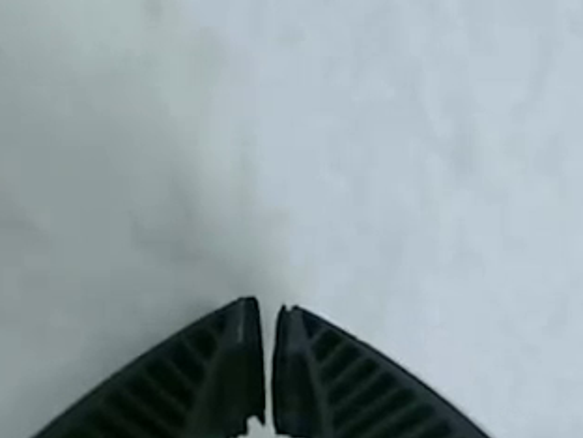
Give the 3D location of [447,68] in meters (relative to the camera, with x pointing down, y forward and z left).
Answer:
(-0.022, 0.121, -0.023)

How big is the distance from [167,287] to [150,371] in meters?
0.018

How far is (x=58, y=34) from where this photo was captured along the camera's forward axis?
0.116 m

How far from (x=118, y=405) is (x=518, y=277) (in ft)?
0.204

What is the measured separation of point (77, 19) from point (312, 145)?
0.121 ft

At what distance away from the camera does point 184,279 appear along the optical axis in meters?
0.124

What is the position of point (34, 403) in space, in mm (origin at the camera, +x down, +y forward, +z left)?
(27, 125, 38)

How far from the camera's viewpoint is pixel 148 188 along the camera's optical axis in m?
0.121

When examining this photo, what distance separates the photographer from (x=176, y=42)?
117 mm

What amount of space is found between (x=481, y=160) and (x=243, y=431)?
52mm

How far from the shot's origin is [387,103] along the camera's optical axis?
121 mm

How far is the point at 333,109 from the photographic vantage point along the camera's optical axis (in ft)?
0.396

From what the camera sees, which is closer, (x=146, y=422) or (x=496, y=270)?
(x=146, y=422)

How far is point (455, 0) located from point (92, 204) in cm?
5.9

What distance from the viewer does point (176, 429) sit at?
10.0cm

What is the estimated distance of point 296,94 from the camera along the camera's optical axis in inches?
4.73

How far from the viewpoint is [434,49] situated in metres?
0.120

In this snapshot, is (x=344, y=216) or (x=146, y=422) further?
(x=344, y=216)

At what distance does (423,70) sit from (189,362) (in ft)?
0.172

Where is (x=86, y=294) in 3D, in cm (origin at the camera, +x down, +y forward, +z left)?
(1.1, 12.3, 3.0)

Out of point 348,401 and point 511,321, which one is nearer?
point 348,401
